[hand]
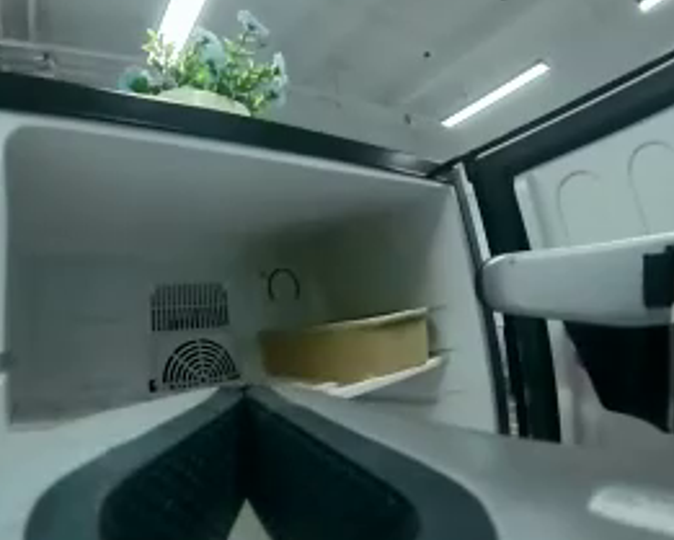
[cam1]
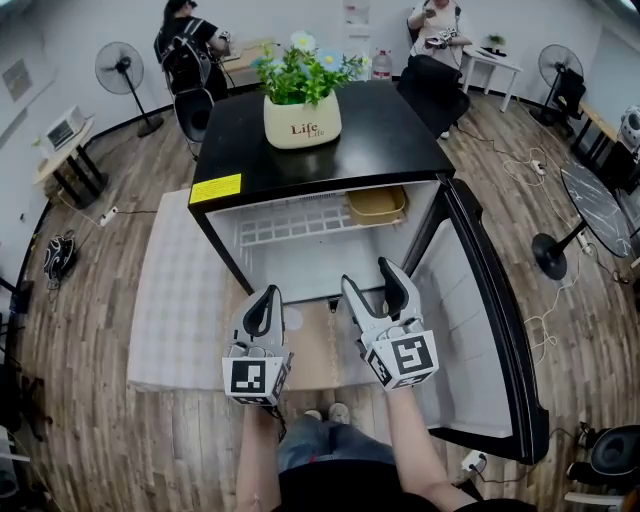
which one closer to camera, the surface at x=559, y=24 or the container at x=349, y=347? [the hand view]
container at x=349, y=347

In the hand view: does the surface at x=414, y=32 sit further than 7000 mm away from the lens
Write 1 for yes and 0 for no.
0

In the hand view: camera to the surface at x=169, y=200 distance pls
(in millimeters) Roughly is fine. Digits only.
249

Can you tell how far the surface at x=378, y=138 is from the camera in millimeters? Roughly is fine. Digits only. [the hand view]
4398

